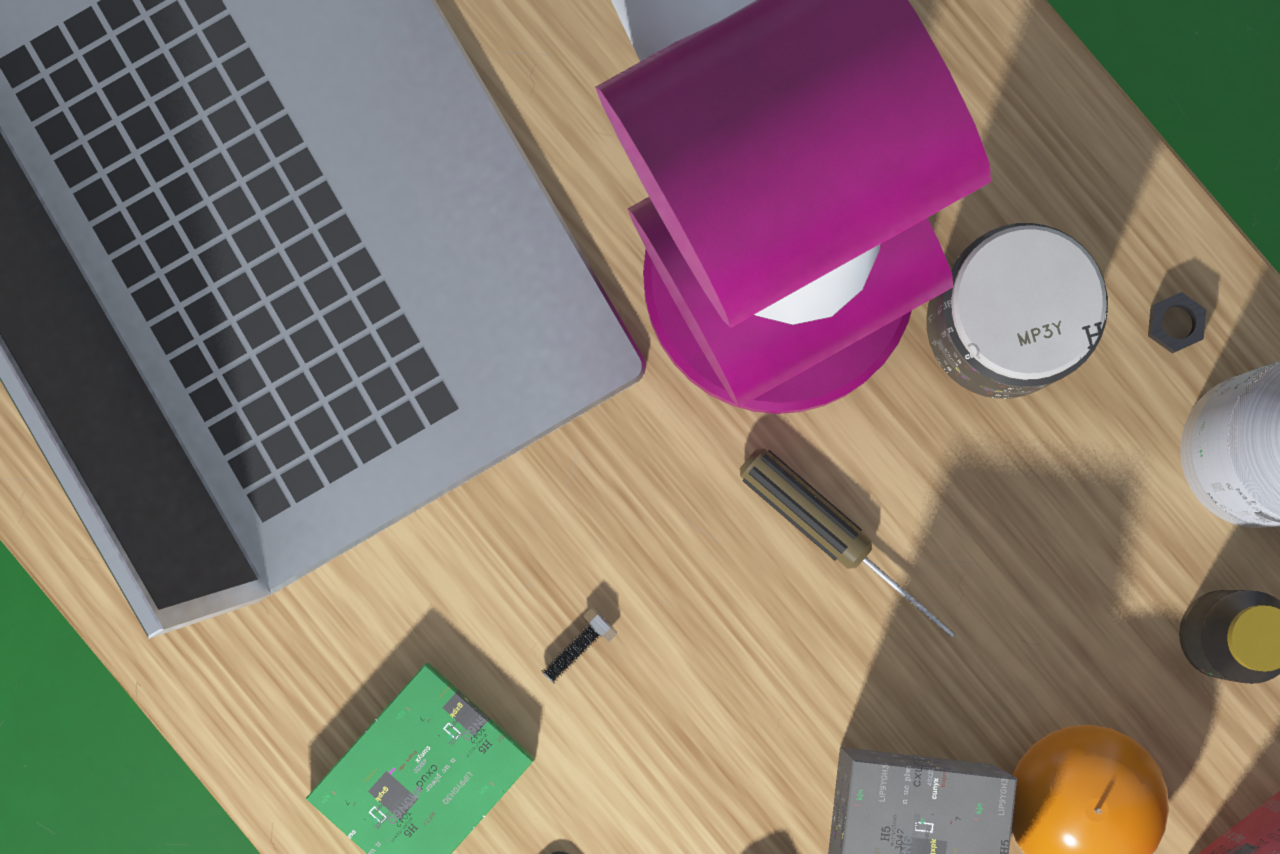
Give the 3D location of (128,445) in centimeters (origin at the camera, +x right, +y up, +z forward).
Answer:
(-23.7, -0.9, 164.7)

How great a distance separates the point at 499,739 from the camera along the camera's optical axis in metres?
1.721

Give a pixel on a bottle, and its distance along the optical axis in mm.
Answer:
(1233,635), 1627 mm

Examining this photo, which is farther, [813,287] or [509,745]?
[509,745]

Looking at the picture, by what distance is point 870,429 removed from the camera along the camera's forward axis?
5.750ft

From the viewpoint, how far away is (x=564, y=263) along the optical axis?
68.70 inches

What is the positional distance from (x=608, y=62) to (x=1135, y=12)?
943 millimetres

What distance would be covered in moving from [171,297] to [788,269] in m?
0.546

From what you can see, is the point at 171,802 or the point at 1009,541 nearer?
the point at 1009,541

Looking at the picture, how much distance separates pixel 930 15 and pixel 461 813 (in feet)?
1.493

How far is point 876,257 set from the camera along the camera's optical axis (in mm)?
1542

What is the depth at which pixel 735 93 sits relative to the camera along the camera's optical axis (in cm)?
126.0

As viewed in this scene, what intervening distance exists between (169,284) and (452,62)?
0.177m

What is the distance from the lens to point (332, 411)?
1.743 metres

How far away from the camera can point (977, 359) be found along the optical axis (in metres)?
1.627

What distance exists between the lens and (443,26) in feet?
5.743

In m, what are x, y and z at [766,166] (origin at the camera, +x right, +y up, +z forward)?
(0.045, 0.092, 1.255)

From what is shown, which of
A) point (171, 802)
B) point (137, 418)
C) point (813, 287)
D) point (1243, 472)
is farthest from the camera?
point (171, 802)

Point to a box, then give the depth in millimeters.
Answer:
(421,772), 1720 millimeters
